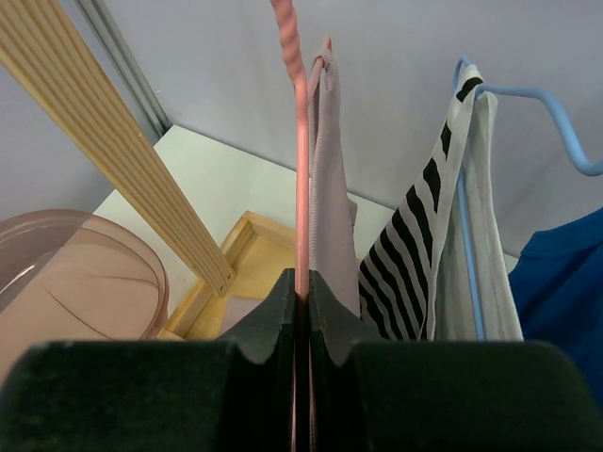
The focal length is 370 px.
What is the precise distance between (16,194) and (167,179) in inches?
16.36

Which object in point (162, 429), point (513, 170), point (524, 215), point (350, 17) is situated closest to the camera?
point (162, 429)

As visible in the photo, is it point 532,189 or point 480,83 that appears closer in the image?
point 480,83

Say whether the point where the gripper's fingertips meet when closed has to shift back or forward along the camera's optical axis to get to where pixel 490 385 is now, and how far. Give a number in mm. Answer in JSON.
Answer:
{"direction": "back", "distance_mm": 118}

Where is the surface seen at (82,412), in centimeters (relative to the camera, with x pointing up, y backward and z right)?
(-1.5, -3.0, -1.8)

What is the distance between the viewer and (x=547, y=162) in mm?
418

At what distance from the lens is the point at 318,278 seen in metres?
0.133

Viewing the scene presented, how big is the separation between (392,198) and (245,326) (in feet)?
1.883

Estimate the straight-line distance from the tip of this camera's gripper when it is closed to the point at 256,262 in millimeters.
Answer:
474

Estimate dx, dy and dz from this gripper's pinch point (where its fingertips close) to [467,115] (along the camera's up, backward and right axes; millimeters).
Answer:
(87, -67, 98)

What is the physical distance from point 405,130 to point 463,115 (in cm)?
28.0

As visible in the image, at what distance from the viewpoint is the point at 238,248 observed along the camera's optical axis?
60.5 cm

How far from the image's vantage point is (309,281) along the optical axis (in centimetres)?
12.6

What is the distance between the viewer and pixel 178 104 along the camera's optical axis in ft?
2.386

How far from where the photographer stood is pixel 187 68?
616 millimetres

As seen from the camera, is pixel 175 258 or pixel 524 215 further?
pixel 175 258

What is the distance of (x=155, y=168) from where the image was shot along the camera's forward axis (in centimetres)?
34.0

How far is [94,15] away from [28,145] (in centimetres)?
23.3

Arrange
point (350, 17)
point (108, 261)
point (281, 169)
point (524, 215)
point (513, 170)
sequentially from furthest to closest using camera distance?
point (281, 169)
point (108, 261)
point (524, 215)
point (513, 170)
point (350, 17)

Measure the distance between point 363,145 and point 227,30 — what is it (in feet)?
0.815

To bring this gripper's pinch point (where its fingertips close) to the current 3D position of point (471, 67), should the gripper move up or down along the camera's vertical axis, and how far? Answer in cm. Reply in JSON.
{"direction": "up", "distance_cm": 12.0}

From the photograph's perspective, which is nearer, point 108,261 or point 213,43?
point 213,43

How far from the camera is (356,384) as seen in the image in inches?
1.26

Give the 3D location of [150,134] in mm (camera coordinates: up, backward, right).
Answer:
(208, -797, -337)

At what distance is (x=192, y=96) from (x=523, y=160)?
552 mm

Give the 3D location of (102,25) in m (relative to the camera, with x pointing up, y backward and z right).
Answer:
(0.336, -0.600, -0.334)

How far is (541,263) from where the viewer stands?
317 mm
